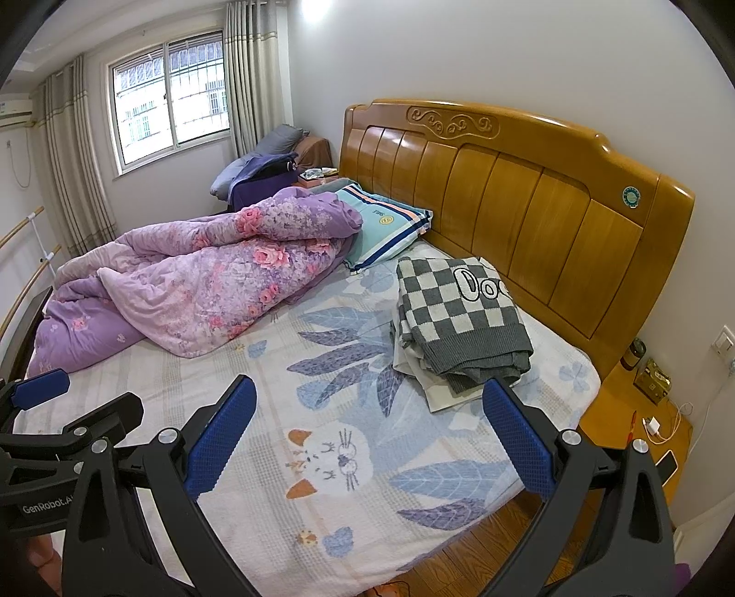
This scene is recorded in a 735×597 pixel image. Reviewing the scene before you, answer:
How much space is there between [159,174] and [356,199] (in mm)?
2439

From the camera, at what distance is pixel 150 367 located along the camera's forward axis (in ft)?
2.20

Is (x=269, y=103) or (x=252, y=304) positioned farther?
(x=269, y=103)

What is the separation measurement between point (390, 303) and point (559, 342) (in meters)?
0.53

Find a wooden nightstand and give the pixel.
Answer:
(616, 404)

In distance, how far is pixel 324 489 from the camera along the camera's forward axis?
0.45 m

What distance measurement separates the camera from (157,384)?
2.047ft

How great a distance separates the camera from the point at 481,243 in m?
0.90

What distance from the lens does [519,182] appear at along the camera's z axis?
715 millimetres

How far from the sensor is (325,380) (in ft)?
2.17

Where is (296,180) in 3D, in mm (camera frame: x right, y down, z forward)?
(-575, -929, 2028)

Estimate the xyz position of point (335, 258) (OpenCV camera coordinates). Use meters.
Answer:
(-0.124, -0.144, 0.993)

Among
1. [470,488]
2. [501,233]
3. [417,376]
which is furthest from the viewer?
[501,233]

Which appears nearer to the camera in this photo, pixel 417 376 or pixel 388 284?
pixel 417 376

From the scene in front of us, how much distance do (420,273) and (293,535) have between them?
2.160 ft

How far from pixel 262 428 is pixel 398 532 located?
36.5cm

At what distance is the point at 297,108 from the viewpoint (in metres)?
2.39

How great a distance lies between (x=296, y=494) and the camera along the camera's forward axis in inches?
17.29
